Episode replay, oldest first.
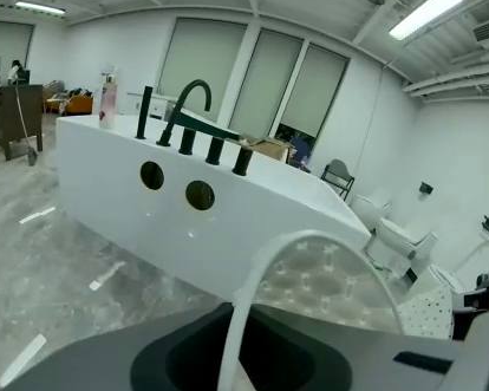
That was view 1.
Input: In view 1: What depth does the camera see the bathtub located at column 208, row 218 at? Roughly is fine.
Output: 62 cm
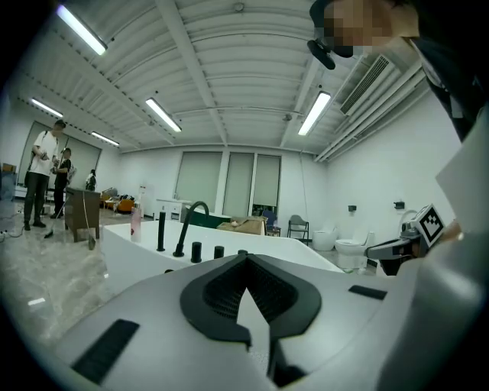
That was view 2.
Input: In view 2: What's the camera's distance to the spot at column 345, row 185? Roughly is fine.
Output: 246 cm
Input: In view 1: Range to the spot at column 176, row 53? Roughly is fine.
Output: 312 cm
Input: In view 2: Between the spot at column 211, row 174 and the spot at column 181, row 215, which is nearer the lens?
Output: the spot at column 181, row 215
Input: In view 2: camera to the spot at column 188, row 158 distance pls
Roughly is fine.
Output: 382 cm
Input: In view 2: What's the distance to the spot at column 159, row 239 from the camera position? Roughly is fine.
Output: 46 cm
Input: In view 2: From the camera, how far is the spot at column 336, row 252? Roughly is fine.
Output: 223 cm
